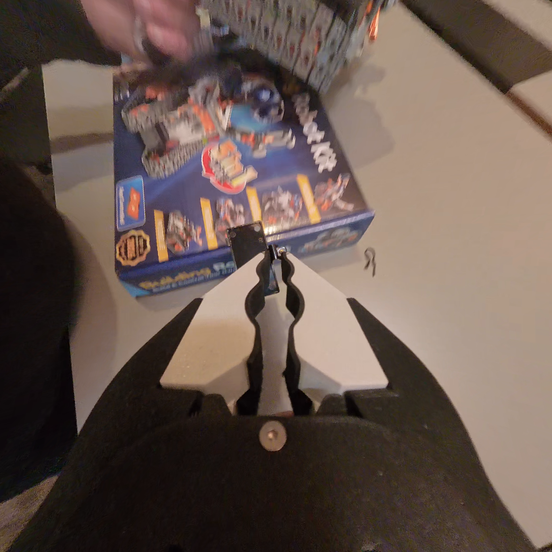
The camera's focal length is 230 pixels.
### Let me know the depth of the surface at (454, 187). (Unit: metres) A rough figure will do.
approximately 0.26 m

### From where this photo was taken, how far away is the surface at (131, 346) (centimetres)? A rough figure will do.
approximately 23 cm

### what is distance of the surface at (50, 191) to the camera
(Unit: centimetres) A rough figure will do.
approximately 103 cm

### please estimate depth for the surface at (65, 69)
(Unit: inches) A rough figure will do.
approximately 15 in

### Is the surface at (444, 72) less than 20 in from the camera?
yes

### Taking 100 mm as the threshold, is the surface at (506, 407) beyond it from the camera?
yes

